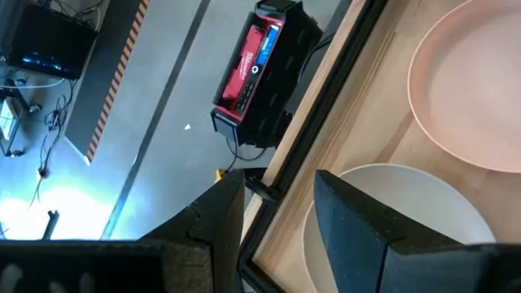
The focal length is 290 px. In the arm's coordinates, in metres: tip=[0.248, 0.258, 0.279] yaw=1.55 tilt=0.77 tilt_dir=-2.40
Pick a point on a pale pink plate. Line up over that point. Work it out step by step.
Pale pink plate: at (477, 69)
Where the gripper would land: (404, 183)
Error right in the image ≈ 0.084 m
Error up in the image ≈ 0.123 m
Image right, in the arm's axes = (cos(yaw), sin(yaw)) = (cos(1.55), sin(1.55)) = (0.021, 1.000)
Image up, in the arm's axes = (-sin(yaw), cos(yaw)) = (-1.000, 0.021)
Move = error right × image right + error up × image up = 0.084 × (0.021, 1.000) + 0.123 × (-1.000, 0.021) = (-0.121, 0.087) m
Goal = tip + move = (0.248, 0.258) + (-0.121, 0.087) = (0.127, 0.345) m
Length of the move = √((-0.121)² + 0.087²) = 0.149 m
Lined up to begin with (within 0.02 m)? 0.149 ≥ 0.02, so no
